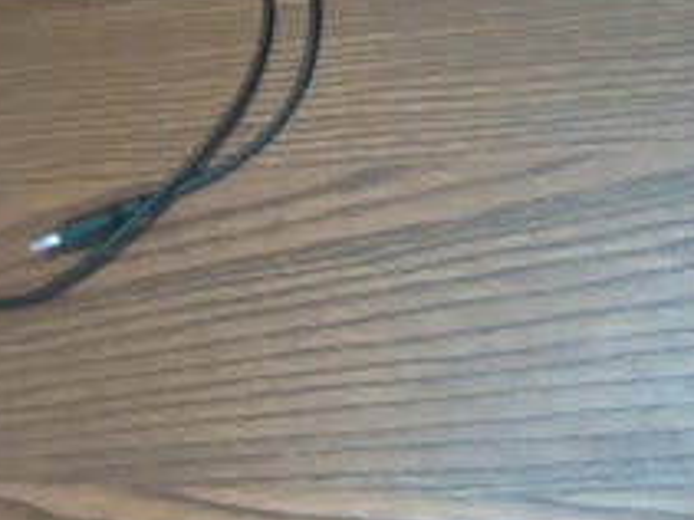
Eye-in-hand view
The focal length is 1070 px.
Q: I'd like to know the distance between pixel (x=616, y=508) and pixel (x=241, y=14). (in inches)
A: 9.6 inches
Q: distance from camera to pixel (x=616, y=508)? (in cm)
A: 35.4 centimetres
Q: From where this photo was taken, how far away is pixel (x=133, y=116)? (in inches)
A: 17.7 inches
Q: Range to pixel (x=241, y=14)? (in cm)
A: 44.4 centimetres
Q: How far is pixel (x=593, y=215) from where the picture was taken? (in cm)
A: 37.8 centimetres
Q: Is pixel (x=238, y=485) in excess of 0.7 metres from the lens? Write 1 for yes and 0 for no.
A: 0
